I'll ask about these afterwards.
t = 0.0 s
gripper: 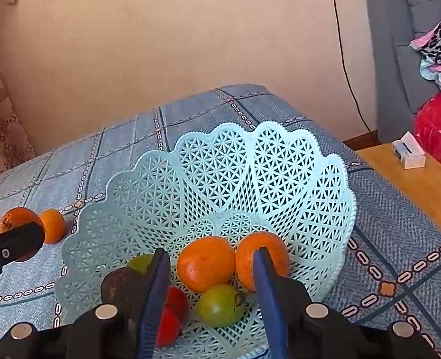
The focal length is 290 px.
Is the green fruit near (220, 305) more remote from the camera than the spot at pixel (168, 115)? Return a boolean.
False
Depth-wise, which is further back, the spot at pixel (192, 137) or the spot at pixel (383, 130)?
The spot at pixel (383, 130)
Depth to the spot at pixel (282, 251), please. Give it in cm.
Roughly 16.8 cm
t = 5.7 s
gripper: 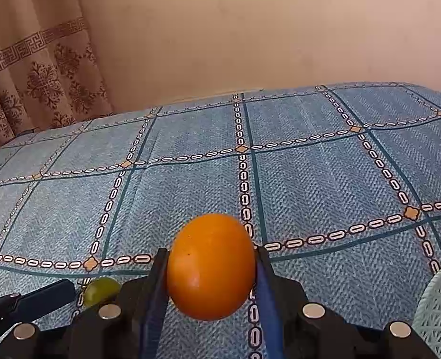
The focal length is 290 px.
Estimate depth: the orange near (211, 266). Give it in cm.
Roughly 10.0 cm
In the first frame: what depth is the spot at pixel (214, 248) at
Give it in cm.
Roughly 18.8 cm
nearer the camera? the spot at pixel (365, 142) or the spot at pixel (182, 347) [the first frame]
The spot at pixel (182, 347)
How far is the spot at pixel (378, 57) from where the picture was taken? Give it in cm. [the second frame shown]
Roughly 91.6 cm
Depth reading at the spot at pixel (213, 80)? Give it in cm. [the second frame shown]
Roughly 103.0 cm
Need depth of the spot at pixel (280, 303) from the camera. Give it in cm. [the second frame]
Roughly 8.3 cm
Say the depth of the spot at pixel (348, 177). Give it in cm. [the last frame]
Roughly 23.4 cm
